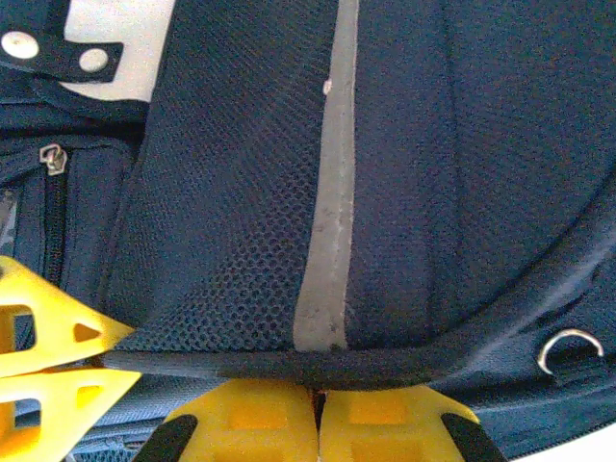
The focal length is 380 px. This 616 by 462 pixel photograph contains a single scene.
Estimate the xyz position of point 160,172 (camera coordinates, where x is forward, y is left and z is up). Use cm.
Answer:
(13.3, 5.2, 2.2)

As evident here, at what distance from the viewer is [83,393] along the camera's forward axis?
91 millimetres

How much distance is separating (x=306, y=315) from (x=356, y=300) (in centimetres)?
1.1

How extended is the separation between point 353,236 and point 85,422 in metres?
0.076

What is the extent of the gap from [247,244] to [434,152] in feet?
0.169

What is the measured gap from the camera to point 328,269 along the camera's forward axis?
0.085 m

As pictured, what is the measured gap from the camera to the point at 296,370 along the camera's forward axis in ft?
0.230

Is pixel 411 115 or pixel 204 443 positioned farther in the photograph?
pixel 411 115

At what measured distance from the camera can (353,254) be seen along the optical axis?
86mm

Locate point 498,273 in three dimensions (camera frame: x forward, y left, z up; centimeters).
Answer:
(7.7, -3.9, -0.8)

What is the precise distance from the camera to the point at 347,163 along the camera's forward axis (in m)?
0.093

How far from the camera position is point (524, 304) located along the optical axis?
0.231ft

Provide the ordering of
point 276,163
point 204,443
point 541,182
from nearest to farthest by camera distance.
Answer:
1. point 204,443
2. point 541,182
3. point 276,163

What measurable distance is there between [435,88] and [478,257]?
0.046 metres

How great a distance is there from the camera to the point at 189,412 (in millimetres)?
65

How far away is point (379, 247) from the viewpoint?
86 mm

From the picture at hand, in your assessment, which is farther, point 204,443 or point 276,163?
point 276,163
